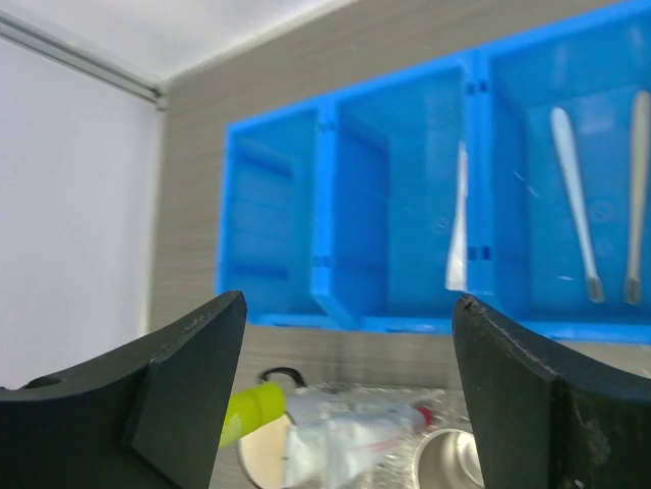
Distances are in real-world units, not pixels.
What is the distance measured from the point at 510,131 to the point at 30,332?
74.7 cm

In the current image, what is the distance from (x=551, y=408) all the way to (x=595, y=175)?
14.94 inches

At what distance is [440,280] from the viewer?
1.498 feet

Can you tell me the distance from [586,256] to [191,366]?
1.218 ft

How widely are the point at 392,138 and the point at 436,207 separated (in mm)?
100

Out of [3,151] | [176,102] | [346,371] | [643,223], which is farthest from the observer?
[176,102]

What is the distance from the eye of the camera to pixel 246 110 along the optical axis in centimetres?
69.5

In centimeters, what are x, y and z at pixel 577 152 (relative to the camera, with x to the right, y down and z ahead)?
(23.3, -8.5, 39.2)

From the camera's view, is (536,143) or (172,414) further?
(536,143)

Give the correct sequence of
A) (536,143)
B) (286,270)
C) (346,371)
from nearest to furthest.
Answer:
(536,143), (346,371), (286,270)

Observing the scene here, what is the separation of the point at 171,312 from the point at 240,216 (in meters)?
0.299

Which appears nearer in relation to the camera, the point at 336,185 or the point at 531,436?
the point at 531,436

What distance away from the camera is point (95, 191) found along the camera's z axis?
2.652ft

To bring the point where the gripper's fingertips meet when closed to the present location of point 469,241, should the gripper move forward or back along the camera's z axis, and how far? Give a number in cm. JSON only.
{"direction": "forward", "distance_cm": 18.4}

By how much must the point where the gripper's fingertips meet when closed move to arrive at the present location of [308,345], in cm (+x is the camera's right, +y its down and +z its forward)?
(-2.7, 10.8, 40.7)

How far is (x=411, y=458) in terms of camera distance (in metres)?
0.366

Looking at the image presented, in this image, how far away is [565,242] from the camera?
0.388 meters

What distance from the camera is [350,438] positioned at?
1.119ft

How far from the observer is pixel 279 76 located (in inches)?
25.99

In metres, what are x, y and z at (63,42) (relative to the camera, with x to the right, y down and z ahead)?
(-0.435, -0.337, 0.761)

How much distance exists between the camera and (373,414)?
1.221 feet

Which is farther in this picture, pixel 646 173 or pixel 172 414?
pixel 646 173

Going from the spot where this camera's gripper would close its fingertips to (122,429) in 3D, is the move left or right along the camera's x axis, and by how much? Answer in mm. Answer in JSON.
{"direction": "left", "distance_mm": 41}

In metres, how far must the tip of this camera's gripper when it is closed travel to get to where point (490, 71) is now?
0.282

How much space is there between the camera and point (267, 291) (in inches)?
21.94

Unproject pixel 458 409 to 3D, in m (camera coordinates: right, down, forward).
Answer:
(0.133, 0.164, 0.428)

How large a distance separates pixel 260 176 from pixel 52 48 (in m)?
0.487
